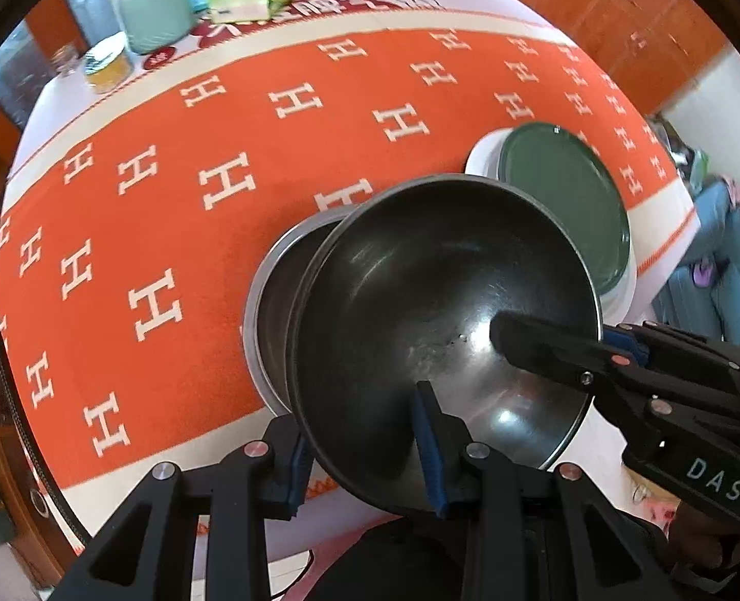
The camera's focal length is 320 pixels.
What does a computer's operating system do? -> It manages the hardware and runs programs.
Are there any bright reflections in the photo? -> Yes, light makes bright spots on the inside of the shiny dark surface in the middle.
Is point x=112, y=454 more in the foreground than the white plate at x=483, y=154? (Y/N) -> Y.
Is point x=367, y=318 farther from the camera than the green plate at x=564, y=205? (Y/N) -> N.
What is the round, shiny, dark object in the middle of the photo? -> It is a bowl with a shiny dark inside.
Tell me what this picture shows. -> Black grippers are at work over a table with a patterned cloth, with bowls and plates on or above it.
what depth is the steel bowl at x=436, y=317 at
I need it in centimetres. -> 12.6 centimetres.
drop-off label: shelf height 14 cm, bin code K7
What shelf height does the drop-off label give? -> 14 cm
What is the distance between the camera and the orange cloth at x=211, y=169? I need it in centimetres. -> 20.8 centimetres.
